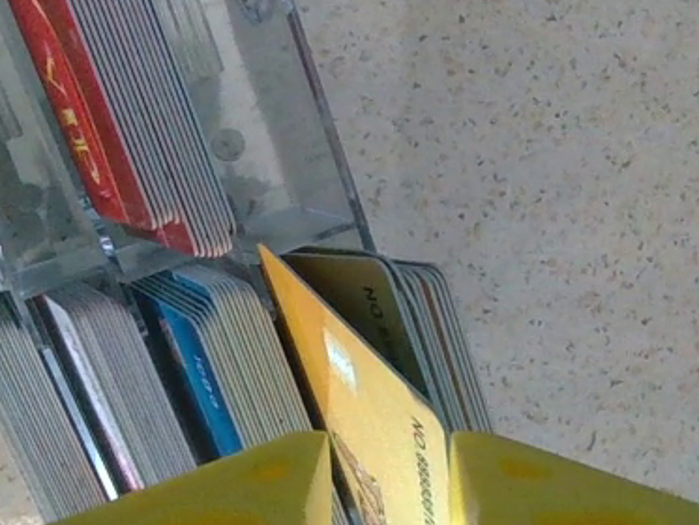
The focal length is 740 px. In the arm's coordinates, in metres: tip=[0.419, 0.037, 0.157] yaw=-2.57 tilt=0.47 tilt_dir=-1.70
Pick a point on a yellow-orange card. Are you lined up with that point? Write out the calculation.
Yellow-orange card: pixel (386, 434)
Where the gripper would land: (344, 400)
Gap right in the image ≈ 0.005 m
Gap up in the image ≈ -0.003 m
Image right, in the arm's axes = (cos(yaw), sin(yaw)) = (cos(-2.57), sin(-2.57)) = (-0.841, -0.541)
Image up, in the arm's axes = (-sin(yaw), cos(yaw)) = (0.541, -0.841)
Move = gap right × image right + gap up × image up = 0.005 × (-0.841, -0.541) + (-0.003) × (0.541, -0.841) = (-0.006, 0.000) m
Goal = tip + move = (0.419, 0.037) + (-0.006, 0.000) = (0.413, 0.037) m
Distance to move = √((-0.006)² + 0.000²) = 0.006 m
Lined up (within 0.02 m)? 0.006 < 0.02, so yes
